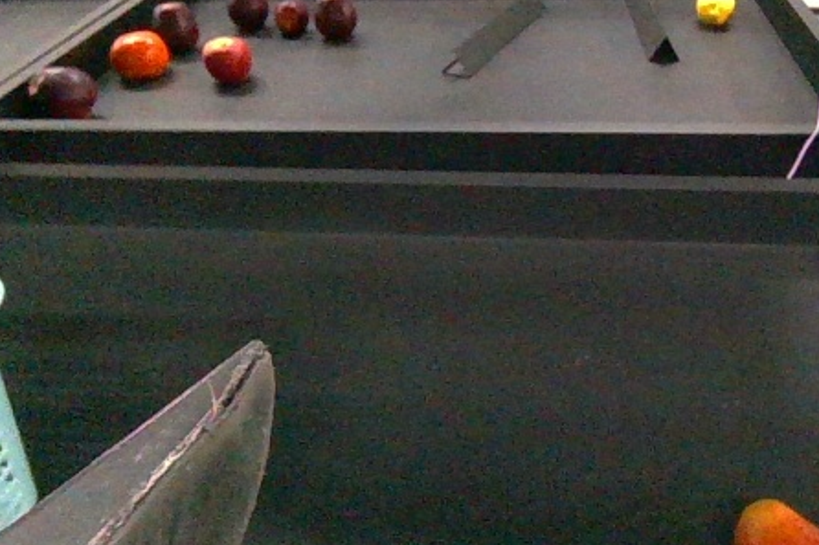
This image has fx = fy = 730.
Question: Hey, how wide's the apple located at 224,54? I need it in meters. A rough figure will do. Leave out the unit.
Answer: 0.07

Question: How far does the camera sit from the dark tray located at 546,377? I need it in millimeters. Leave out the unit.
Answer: 647

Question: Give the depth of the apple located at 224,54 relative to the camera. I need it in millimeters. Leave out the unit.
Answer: 1138

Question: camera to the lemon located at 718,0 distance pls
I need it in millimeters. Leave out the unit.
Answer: 1301

